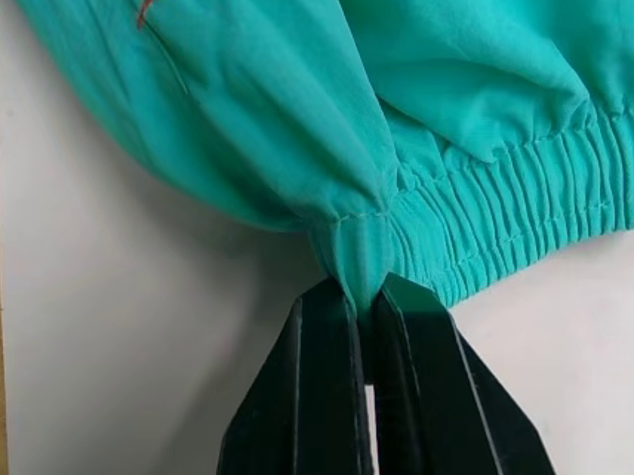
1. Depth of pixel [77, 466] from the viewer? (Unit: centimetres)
Roughly 9.7 centimetres.
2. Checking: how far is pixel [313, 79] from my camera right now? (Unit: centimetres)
Roughly 8.6 centimetres.
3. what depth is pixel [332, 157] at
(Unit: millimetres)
Roughly 84 millimetres.
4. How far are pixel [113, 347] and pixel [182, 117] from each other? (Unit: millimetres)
Roughly 43 millimetres.
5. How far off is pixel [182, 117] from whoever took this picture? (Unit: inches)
Roughly 3.6 inches.
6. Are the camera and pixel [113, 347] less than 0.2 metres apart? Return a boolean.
True
